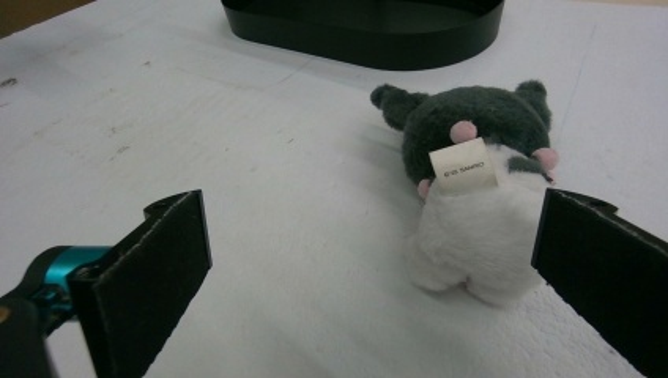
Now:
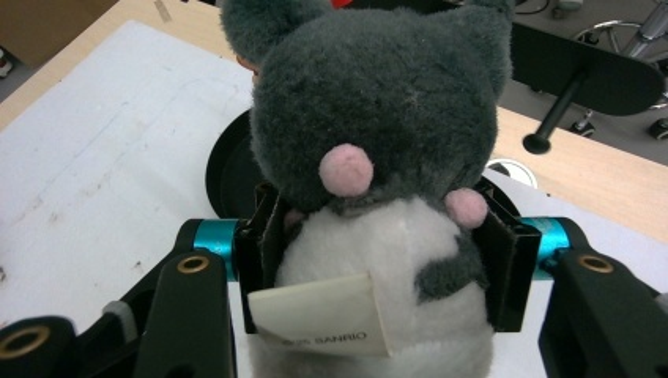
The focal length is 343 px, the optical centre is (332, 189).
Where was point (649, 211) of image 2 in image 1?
[608, 0]
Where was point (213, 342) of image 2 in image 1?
on the gripper
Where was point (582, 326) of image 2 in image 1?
on the gripper
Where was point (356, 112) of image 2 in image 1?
moved
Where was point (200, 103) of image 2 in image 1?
out of view
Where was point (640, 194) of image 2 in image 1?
out of view
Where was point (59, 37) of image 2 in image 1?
hidden
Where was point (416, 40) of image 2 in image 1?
moved
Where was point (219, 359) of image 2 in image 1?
on the gripper
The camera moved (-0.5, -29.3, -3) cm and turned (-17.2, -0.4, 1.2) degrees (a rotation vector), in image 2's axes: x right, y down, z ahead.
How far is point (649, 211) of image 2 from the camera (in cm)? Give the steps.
Match in image 1: (608, 0)
Lens distortion: small
With the camera's turn undone = (608, 0) rotated by (17.2, 0.4, -1.2) degrees = (680, -177)
Parallax in y = -177 - 211 = -388 px
Pixels from centre = -177 - 189 = -366 px
Depth = (focal length × move down - pixels from centre × move ahead) / parallax = (343 × (-29.3) - (-366) × (-3)) / (-388) = (-10049.9 - 1098) / (-388) = -11147.9 / (-388) = 28.7 cm
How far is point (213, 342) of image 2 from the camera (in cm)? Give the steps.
Match in image 1: it moves with the camera, so can't triangulate
Estimated depth ≈ 5.1 cm
